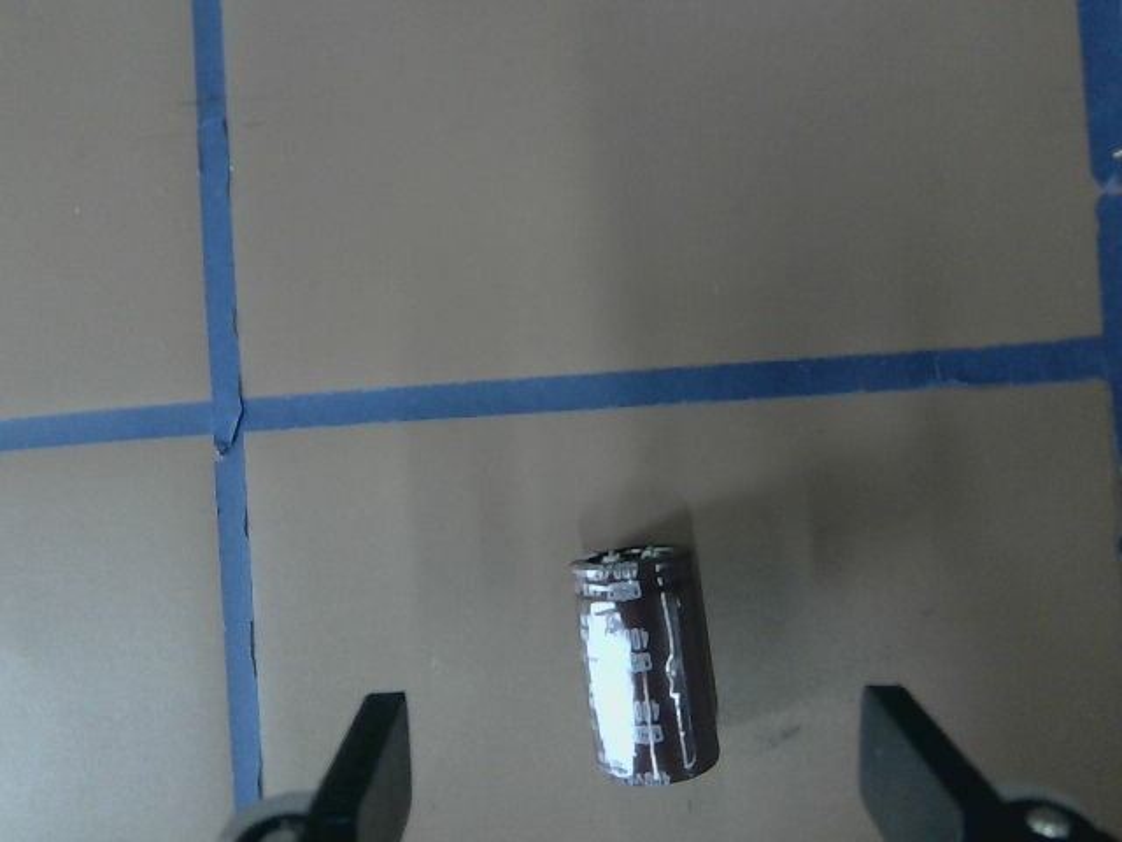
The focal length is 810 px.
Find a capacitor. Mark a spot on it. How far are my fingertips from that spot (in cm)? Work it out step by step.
Where the fingertips would meet: at (628, 715), depth ≈ 16.0 cm
Capacitor: at (644, 635), depth ≈ 18.3 cm
Forward = object depth - fingertip depth = 18.3 - 16.0 = 2.3 cm
Right of the fingertips ≈ 0.5 cm
Down from the fingertips ≈ -1.0 cm
Straight-line distance = sqrt(forward^2 + right^2 + down^2) = sqrt(2.3^2 + 0.5^2 + (-1.0)^2) = 2.6 cm
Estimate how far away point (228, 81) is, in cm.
23.7
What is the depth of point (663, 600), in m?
0.185
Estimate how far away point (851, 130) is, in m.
0.205
